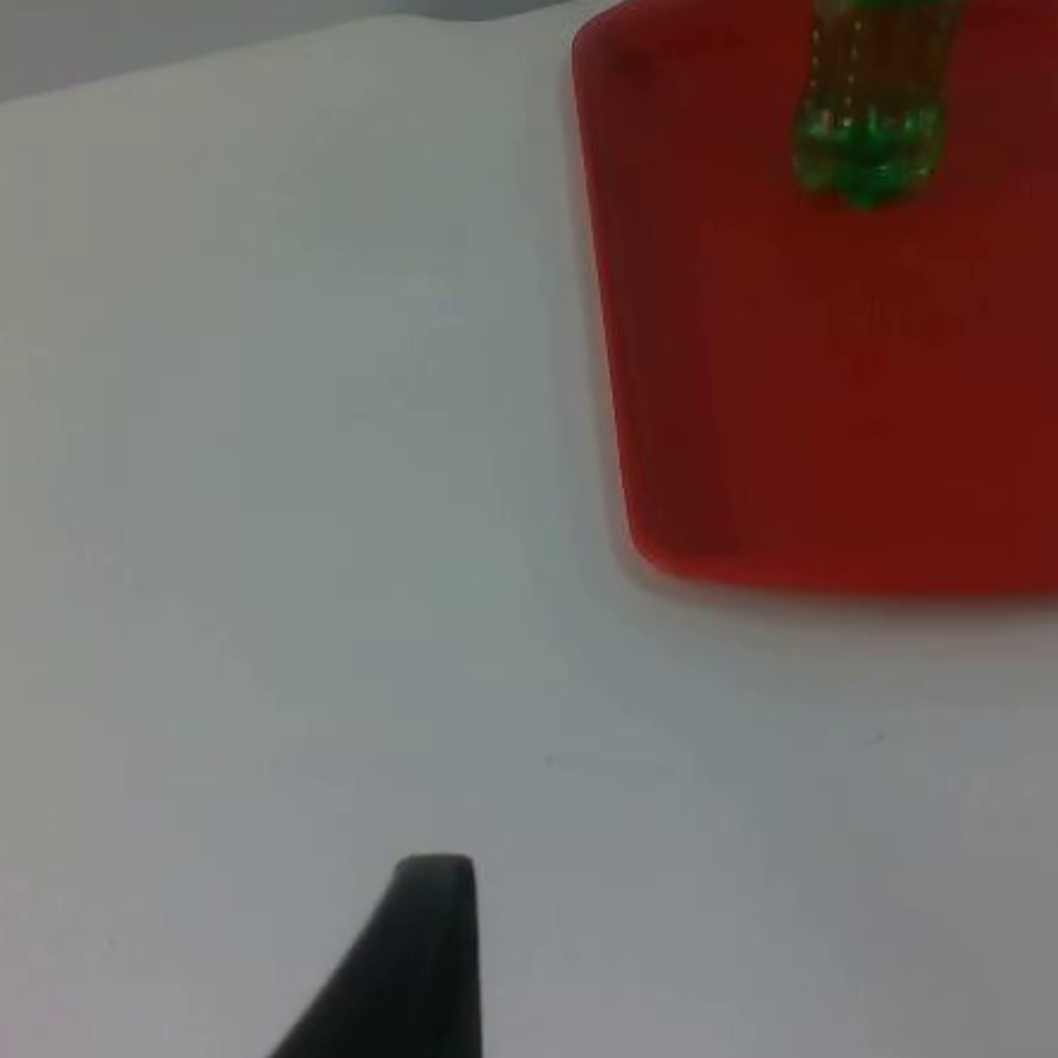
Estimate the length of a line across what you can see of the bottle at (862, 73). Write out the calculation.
True size ≈ 5.2 cm
Endpoints: (810, 67), (943, 84)
Size in pixels = √((943 - 810)² + (84 - 67)²) = 134 px
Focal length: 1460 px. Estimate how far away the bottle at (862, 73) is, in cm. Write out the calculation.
Depth = focal length · true size / size in pixels = 1460 · 5.2 / 134 = 56.7 cm
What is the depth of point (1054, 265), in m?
0.586
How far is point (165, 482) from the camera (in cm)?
54.0
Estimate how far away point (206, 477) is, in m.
0.541
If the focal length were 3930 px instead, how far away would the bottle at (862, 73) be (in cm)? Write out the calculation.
Depth = focal length · true size / size in pixels = 3930 · 5.2 / 134 = 152.5 cm
